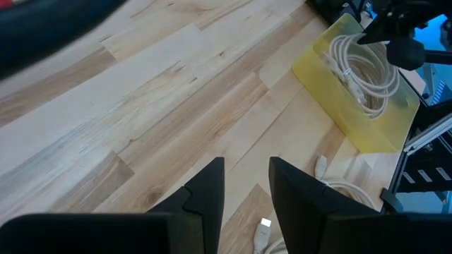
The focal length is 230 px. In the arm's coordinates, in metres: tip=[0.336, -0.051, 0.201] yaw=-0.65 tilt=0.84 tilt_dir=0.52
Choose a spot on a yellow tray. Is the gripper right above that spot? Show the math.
Yellow tray: pixel (377, 136)
Spot straight below the gripper: (169, 205)
Offset right in the picture ≈ 0.356 m
Offset up in the picture ≈ 0.127 m
Picture right, in the arm's axes = (cos(yaw), sin(yaw)) = (cos(-0.65), sin(-0.65)) = (0.796, -0.605)
Picture up, in the arm's axes = (-sin(yaw), cos(yaw)) = (0.605, 0.796)
Move = offset right · picture right + offset up · picture up = 0.356 · (0.796, -0.605) + 0.127 · (0.605, 0.796) = (0.360, -0.114) m
New position = tip + move = (0.336, -0.051) + (0.360, -0.114) = (0.696, -0.165) m
Distance to move = √(0.360² + (-0.114)²) = 0.378 m
Lined up (within 0.02 m)? 0.378 ≥ 0.02, so no
